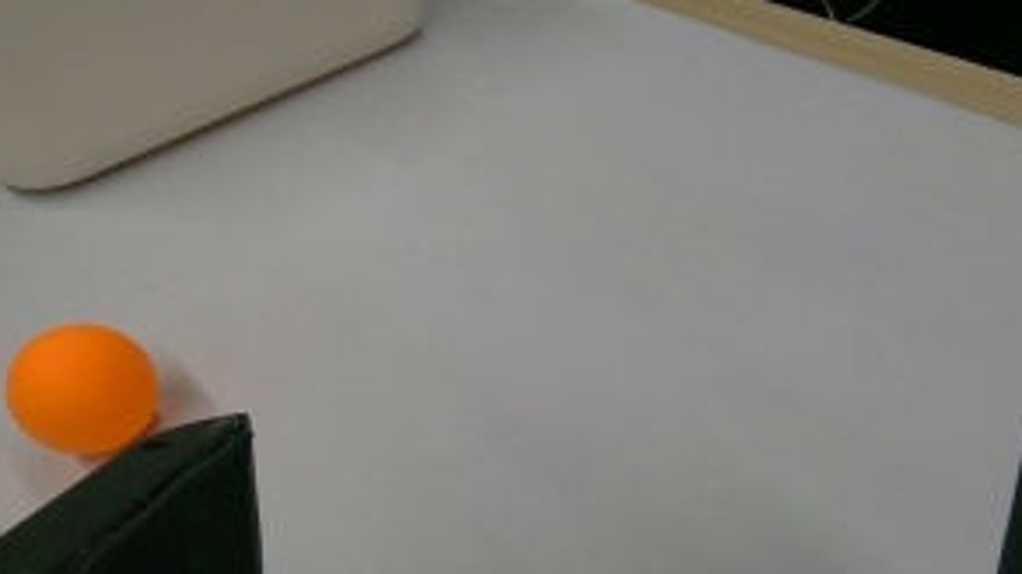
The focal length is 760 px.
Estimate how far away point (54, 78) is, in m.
0.309
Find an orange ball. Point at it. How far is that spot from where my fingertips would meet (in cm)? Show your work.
Where the fingertips would meet: at (612, 425), depth: about 11.2 cm
Orange ball: at (82, 372), depth: about 22.0 cm
Forward = object depth - fingertip depth = 22.0 - 11.2 = 10.8 cm
Right of the fingertips: about -14.5 cm
Down from the fingertips: about -0.9 cm
Distance = sqrt(forward^2 + right^2 + down^2) = sqrt(10.8^2 + (-14.5)^2 + (-0.9)^2) = 18.1 cm
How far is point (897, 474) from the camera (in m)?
0.216
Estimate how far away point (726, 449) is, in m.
0.226
